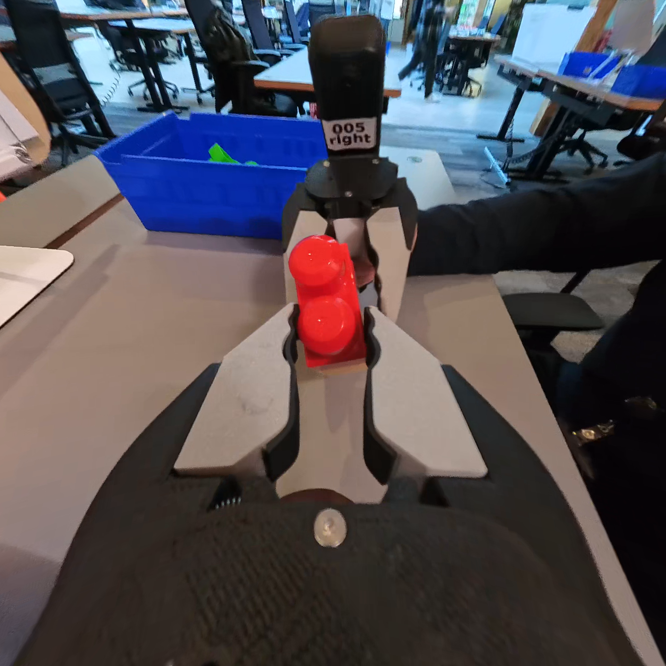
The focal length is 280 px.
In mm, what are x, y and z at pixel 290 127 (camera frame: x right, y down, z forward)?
(-72, -344, 467)

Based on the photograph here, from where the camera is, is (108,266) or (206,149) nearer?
(108,266)

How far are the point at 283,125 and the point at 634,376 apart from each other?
0.59m

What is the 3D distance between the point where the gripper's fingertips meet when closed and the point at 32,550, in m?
0.24

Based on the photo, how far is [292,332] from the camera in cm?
10.9

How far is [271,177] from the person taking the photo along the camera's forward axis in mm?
334

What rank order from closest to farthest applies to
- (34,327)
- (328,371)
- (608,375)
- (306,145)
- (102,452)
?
(328,371) → (102,452) → (34,327) → (608,375) → (306,145)

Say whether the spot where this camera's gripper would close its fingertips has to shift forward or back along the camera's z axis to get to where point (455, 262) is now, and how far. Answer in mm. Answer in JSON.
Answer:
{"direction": "forward", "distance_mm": 201}

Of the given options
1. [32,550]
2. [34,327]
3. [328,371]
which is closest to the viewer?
[328,371]

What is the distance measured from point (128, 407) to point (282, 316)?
0.662 feet

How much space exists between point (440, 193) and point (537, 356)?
1.161 feet

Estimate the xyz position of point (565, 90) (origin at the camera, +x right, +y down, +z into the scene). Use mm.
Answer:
(1606, -1678, 1929)

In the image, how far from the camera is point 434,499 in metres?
0.06

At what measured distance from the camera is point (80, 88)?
217.9 centimetres

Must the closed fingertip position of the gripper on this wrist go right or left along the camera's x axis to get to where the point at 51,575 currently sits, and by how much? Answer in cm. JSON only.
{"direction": "left", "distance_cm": 16.7}

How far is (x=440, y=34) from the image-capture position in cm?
420.1

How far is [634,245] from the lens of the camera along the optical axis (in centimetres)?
33.0

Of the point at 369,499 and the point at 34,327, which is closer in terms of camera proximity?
the point at 369,499

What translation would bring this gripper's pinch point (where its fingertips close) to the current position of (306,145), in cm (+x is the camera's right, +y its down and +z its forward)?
(-4.5, -30.9, 32.9)

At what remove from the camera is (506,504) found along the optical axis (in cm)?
5.7

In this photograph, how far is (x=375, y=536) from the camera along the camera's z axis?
0.159 feet

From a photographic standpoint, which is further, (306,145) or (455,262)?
(306,145)

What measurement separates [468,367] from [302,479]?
0.611 feet

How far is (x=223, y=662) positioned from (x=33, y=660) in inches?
1.09

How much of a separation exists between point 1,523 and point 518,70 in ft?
12.21

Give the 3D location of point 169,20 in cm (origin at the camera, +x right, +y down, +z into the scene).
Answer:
(-198.3, -379.1, 339.5)

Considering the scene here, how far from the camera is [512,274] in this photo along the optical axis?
163.3 centimetres
